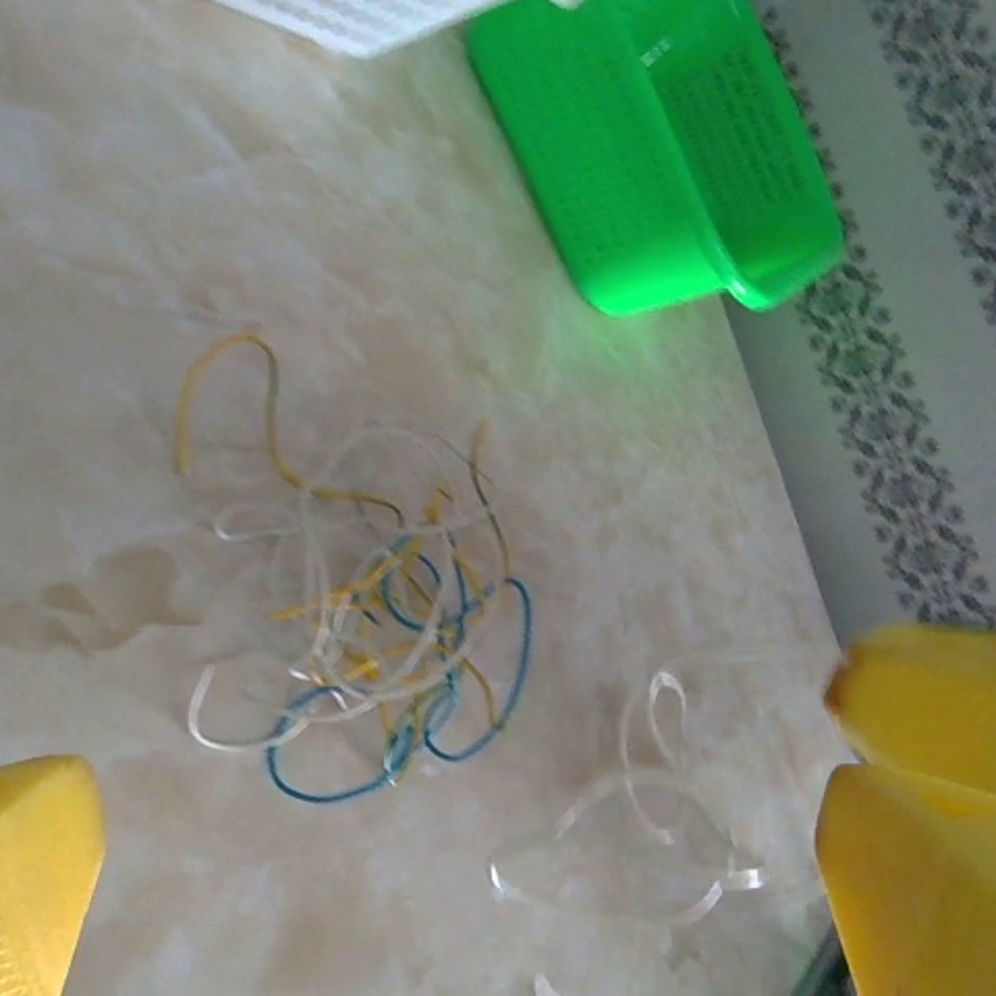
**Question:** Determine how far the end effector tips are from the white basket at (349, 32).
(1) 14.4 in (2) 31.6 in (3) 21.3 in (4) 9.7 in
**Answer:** (1) 14.4 in

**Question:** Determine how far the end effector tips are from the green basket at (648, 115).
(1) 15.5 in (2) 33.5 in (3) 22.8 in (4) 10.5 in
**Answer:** (1) 15.5 in

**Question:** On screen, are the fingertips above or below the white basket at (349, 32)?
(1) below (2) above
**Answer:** (1) below

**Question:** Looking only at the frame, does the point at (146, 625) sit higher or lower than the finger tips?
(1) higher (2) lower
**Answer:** (1) higher

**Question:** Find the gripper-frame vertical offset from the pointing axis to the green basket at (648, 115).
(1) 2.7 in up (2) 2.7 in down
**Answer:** (1) 2.7 in up

